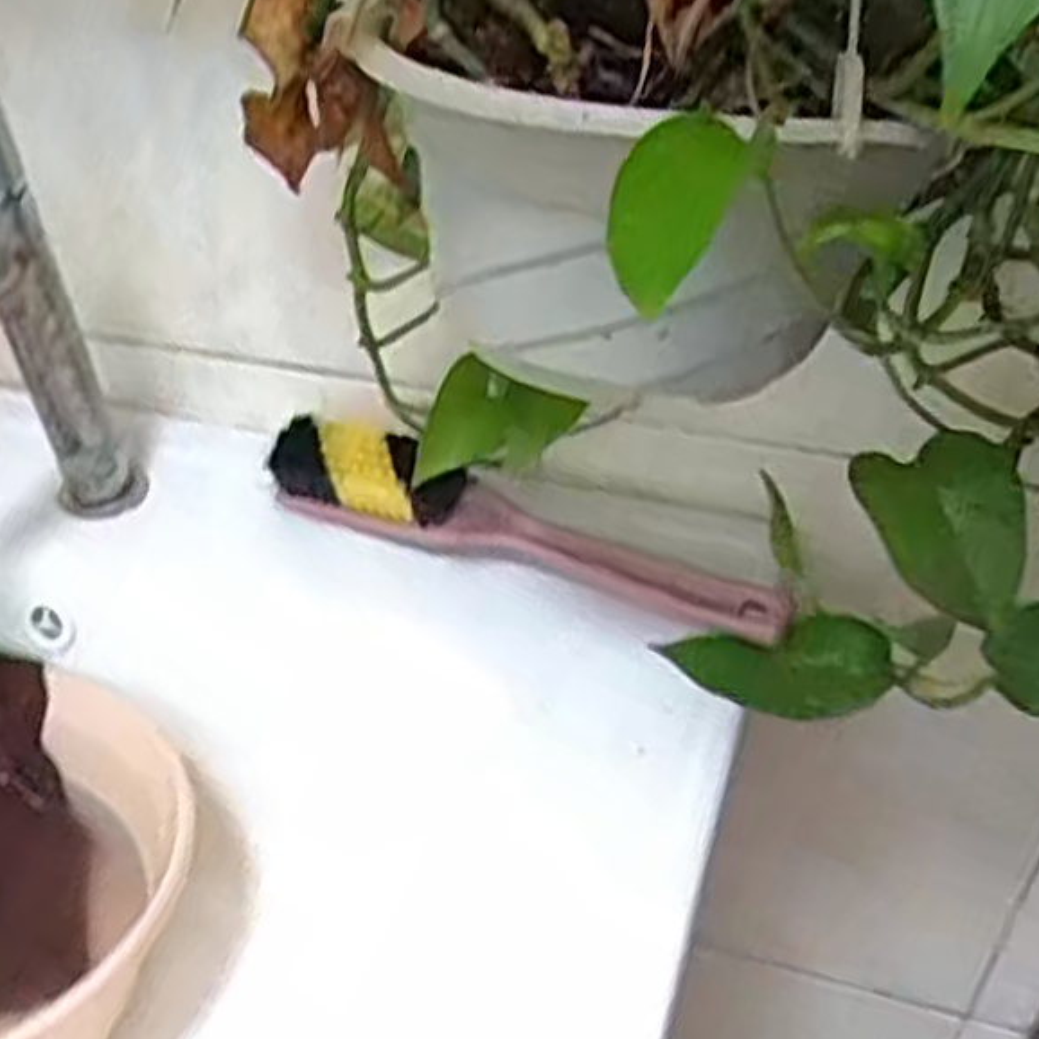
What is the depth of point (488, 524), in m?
0.497
